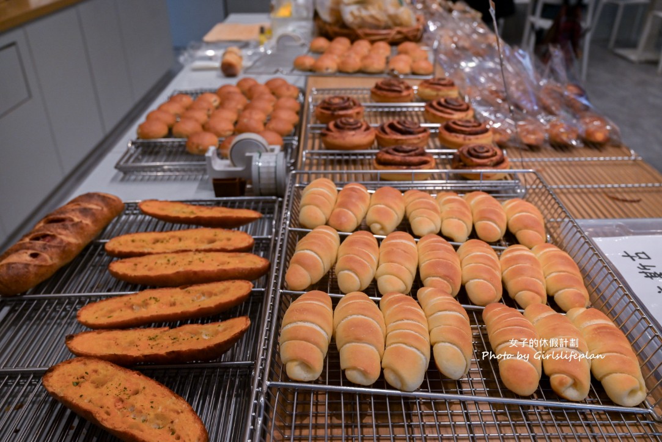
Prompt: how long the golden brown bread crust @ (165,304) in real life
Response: ~20.6 cm.

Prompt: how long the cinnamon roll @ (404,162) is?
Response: ~9.8 cm.

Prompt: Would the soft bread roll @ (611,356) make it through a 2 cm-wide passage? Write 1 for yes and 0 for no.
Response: 0

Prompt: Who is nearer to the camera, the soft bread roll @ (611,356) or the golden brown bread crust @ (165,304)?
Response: The soft bread roll.

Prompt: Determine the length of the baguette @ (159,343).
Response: ~18.7 cm.

